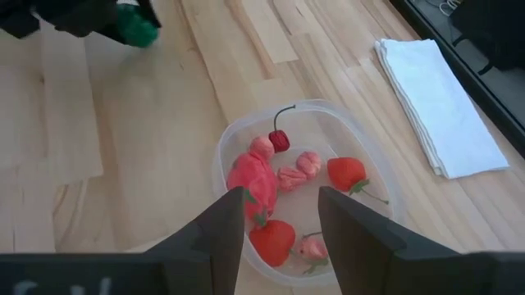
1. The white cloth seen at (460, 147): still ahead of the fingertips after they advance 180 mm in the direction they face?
yes
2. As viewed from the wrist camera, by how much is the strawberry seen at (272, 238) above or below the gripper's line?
Target offset 97 mm down.
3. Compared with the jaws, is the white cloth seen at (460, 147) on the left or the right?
Right, judging by the image.
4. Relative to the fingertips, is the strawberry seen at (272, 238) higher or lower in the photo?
In the photo, the strawberry seen at (272, 238) appears lower than the fingertips.
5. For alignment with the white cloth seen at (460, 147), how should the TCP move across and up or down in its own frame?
Go 256 mm right and 65 mm down.
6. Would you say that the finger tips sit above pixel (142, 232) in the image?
Yes.
